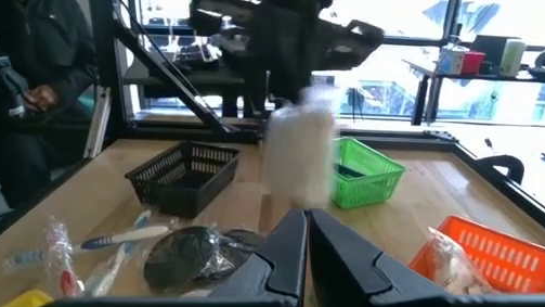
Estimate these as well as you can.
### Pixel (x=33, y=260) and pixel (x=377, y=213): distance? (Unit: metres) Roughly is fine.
about 0.43 m

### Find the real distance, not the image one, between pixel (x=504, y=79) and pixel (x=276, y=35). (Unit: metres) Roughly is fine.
about 2.46 m

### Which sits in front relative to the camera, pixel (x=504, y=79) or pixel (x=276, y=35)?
pixel (x=276, y=35)

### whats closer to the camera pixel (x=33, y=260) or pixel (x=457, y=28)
pixel (x=33, y=260)

